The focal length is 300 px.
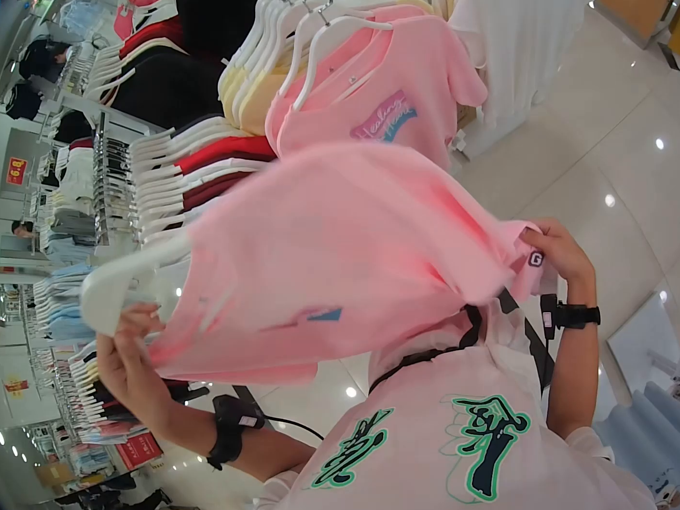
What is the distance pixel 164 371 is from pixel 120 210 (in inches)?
13.49

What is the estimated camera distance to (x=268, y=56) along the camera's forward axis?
16.75 inches

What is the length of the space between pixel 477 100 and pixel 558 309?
0.50 meters

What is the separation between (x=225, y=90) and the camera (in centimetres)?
50.4

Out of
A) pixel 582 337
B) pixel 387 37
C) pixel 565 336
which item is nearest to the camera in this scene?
pixel 582 337

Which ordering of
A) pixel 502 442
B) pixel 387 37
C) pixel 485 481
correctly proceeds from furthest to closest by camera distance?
pixel 387 37, pixel 502 442, pixel 485 481

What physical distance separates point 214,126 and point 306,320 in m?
0.44

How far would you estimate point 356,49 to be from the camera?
1.383ft

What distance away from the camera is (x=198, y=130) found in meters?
0.54

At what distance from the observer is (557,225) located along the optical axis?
1.094 feet

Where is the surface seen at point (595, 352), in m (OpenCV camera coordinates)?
(0.352, 0.140, 0.282)

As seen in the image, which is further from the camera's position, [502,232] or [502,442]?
[502,232]

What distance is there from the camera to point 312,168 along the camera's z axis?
0.19 metres

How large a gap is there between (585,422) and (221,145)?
30.32 inches

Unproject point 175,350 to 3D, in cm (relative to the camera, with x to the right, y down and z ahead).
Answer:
(-19.6, 11.0, 29.7)

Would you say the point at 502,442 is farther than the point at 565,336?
No

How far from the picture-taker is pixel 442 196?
9.87 inches

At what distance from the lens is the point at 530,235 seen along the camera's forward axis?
1.140 ft

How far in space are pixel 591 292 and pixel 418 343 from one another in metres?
0.28

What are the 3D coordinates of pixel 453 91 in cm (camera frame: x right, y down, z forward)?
(24.3, -36.7, 55.2)

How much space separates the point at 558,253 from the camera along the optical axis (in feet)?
1.04

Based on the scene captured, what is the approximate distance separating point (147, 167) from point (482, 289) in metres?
0.64

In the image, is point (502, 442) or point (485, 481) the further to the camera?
point (502, 442)
